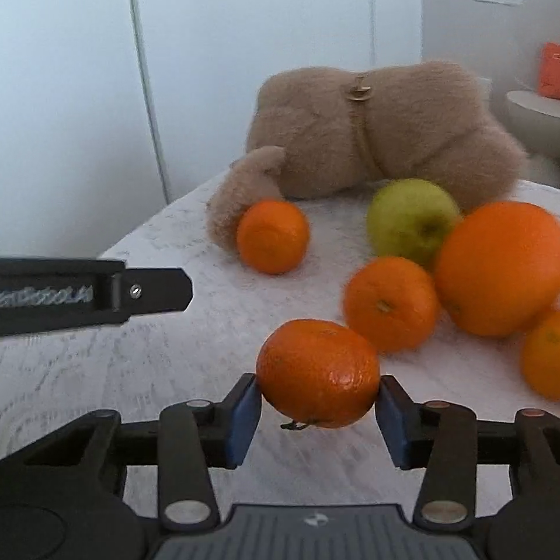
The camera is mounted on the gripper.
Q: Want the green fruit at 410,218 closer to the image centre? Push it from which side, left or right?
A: right
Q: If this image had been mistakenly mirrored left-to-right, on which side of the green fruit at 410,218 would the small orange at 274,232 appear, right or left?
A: right
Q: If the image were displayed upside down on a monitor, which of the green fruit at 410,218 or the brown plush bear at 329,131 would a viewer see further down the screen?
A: the brown plush bear
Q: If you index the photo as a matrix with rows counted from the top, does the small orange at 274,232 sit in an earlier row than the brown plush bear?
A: no
